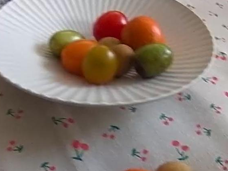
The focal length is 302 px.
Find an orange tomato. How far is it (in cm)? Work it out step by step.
Position in the image: (76, 54)
Edges: (68, 71), (84, 39)
Span in pixels = √((84 − 68)² + (71 − 39)²) = 36 px
Real span ≈ 3.2 cm
Depth = focal length × real span / span in pixels = 302 × 3.2 / 36 = 26.8 cm
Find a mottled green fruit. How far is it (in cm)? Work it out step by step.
Position in the image: (155, 59)
Edges: (149, 44), (157, 75)
Span in pixels = √((157 − 149)² + (75 − 44)²) = 32 px
Real span ≈ 2.6 cm
Depth = focal length × real span / span in pixels = 302 × 2.6 / 32 = 24.5 cm
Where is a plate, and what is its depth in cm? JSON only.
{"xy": [193, 27], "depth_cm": 28.1}
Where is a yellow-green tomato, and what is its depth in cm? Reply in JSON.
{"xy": [100, 63], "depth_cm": 23.3}
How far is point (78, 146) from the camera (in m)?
0.22
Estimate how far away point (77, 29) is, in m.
0.32
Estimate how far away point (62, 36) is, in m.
0.27
